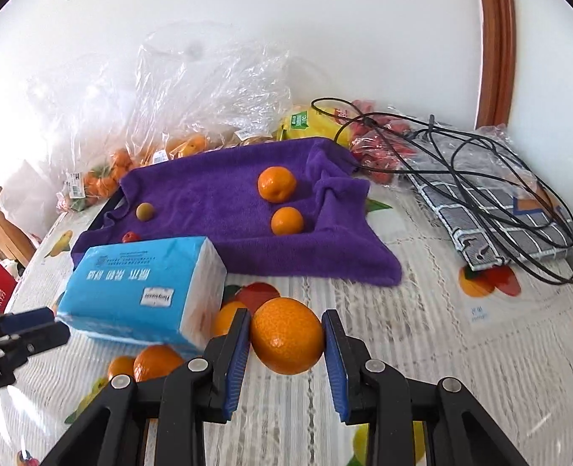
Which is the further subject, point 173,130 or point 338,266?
point 173,130

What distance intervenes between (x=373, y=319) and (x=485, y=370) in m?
0.107

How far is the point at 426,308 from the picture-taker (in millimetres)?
187

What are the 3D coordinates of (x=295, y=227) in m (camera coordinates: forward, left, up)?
(0.245, -0.008, 0.005)

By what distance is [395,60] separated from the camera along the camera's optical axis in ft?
1.233

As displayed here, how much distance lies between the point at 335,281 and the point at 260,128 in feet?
0.887

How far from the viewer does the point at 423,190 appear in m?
0.275

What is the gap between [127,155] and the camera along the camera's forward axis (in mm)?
440

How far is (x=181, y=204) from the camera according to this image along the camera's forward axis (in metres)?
0.341

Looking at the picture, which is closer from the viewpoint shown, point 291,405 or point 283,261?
point 291,405

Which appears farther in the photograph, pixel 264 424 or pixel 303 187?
pixel 303 187

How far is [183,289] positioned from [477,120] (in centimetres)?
62.9

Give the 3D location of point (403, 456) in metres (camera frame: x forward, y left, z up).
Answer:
(0.038, -0.027, -0.050)

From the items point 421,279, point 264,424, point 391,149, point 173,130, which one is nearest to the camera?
point 264,424

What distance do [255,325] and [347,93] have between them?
1.512ft

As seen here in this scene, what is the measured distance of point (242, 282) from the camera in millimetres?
235

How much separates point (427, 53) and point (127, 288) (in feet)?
1.908

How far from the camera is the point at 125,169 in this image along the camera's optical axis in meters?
0.445

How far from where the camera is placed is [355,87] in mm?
420

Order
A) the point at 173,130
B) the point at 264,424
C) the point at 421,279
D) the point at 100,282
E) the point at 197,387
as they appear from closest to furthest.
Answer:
the point at 197,387, the point at 264,424, the point at 100,282, the point at 421,279, the point at 173,130

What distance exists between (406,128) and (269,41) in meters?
0.274

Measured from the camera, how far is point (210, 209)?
1.050 ft

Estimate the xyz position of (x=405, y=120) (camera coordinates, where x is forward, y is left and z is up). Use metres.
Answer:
(0.351, -0.185, 0.179)
